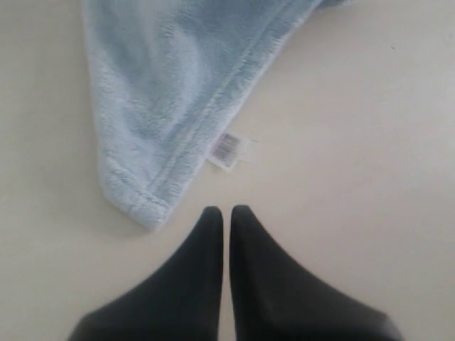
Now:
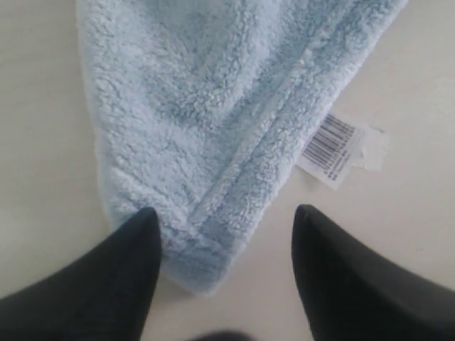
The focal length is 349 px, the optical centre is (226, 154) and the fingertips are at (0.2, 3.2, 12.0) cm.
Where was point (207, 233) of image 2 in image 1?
[157, 195]
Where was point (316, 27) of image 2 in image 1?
[216, 87]
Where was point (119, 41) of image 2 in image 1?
[112, 95]
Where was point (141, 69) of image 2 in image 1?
[123, 109]
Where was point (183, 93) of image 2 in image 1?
[145, 120]
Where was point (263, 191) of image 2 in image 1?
[188, 171]
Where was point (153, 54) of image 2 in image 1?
[130, 101]
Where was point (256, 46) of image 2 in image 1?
[184, 97]
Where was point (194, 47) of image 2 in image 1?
[151, 97]
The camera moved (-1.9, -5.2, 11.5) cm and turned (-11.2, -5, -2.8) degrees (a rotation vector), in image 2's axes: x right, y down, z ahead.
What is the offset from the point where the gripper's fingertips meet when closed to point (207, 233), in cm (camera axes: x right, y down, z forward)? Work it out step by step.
Same point in image 1: (157, 195)
Lens distortion: small
With the camera's turn undone = (157, 195) rotated by (11.2, 5, 2.8) degrees = (188, 124)
Disparity in y = 124 − 233 = -109 px
Pixels from centre = 124 − 154 = -30 px
Depth = (focal length × move down − pixels from centre × move ahead) ÷ disparity = (349 × (-5.2) − (-30) × 11.5) ÷ (-109) = (-1814.8 − (-345)) ÷ (-109) = -1469.8 ÷ (-109) = 13.5 cm
Right of the camera = (x − centre x) × depth ÷ focal length = (207 − 226) × 13.5 ÷ 349 = -0.7 cm
Down from the camera = (y − centre y) × depth ÷ focal length = (233 − 154) × 13.5 ÷ 349 = 3.1 cm
From the fingertips = (right, down, depth) − fingertips = (-0.7, 3.1, 13.5) − (0.2, 3.2, 12.0) = (-0.9, -0.1, 1.5) cm
Would closing now pinch that exact spot? maybe
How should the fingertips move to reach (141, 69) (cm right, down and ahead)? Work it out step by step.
Same point in image 1: (123, 109)
Lens distortion: small
With the camera's turn undone = (123, 109) rotated by (11.2, 5, 2.8) degrees = (155, 34)
Disparity in y = 34 − 69 = -35 px
Pixels from centre = 34 − 154 = -120 px
Depth = (focal length × move down − pixels from centre × move ahead) ÷ disparity = (349 × (-5.2) − (-120) × 11.5) ÷ (-35) = (-1814.8 − (-1380)) ÷ (-35) = -434.8 ÷ (-35) = 12.4 cm
Right of the camera = (x − centre x) × depth ÷ focal length = (141 − 226) × 12.4 ÷ 349 = -3.0 cm
Down from the camera = (y − centre y) × depth ÷ focal length = (69 − 154) × 12.4 ÷ 349 = -3.0 cm
From the fingertips = (right, down, depth) − fingertips = (-3.0, -3.0, 12.4) − (0.2, 3.2, 12.0) = (-3.2, -6.2, 0.4) cm
Would closing now pinch that exact spot? no
